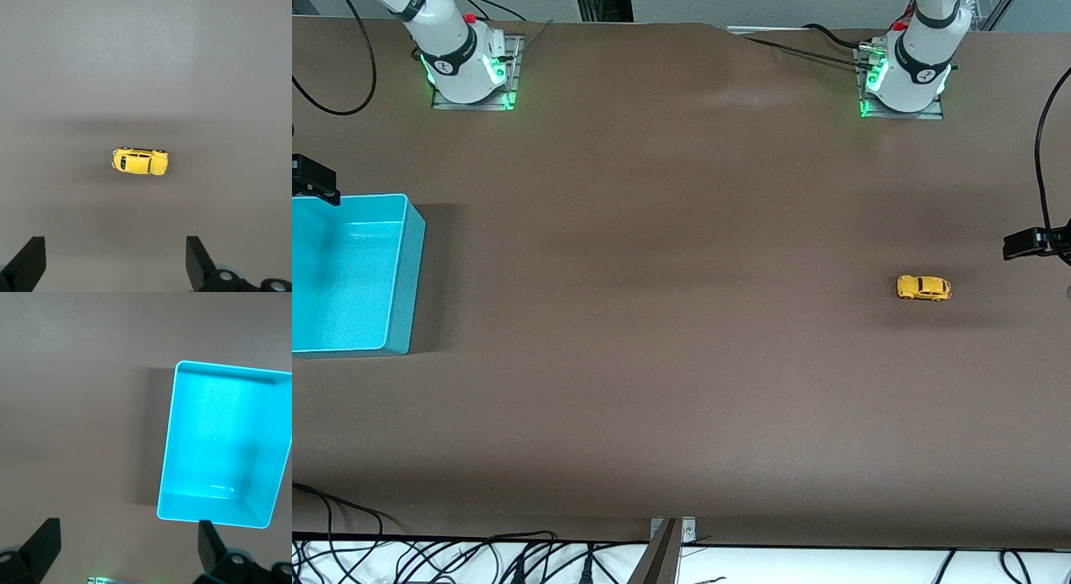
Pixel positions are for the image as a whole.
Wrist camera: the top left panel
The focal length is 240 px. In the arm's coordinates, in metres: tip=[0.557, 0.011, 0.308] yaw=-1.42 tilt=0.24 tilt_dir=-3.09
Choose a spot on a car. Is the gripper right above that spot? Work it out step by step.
Car: pixel (139, 161)
Spot straight below the gripper: (130, 130)
Error right in the picture ~ 0.019 m
Error up in the picture ~ -0.050 m
Picture right, in the arm's axes = (cos(yaw), sin(yaw)) = (cos(-1.42), sin(-1.42)) = (0.150, -0.989)
Picture up, in the arm's axes = (-sin(yaw), cos(yaw)) = (0.989, 0.150)
Move = error right * picture right + error up * picture up = 0.019 * (0.150, -0.989) + (-0.050) * (0.989, 0.150) = (-0.047, -0.026) m
Target = tip + move = (0.557, 0.011) + (-0.047, -0.026) = (0.510, -0.015) m
Length of the move = sqrt((-0.047)**2 + (-0.026)**2) = 0.054 m
Lined up (within 0.02 m)? 0.054 >= 0.02, so no
